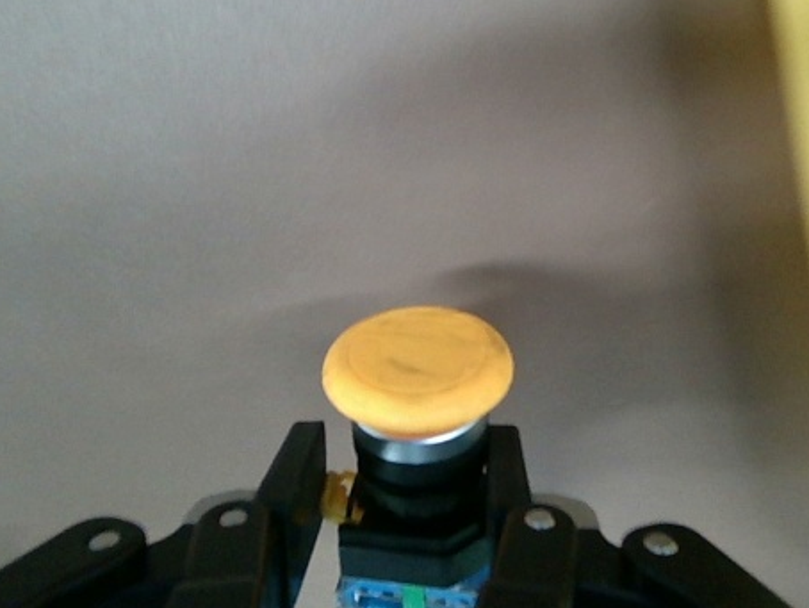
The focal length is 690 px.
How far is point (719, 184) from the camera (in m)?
0.178
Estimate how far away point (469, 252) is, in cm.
19.1
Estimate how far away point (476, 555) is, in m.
0.138
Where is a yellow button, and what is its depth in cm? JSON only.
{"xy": [412, 373], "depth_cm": 14.2}
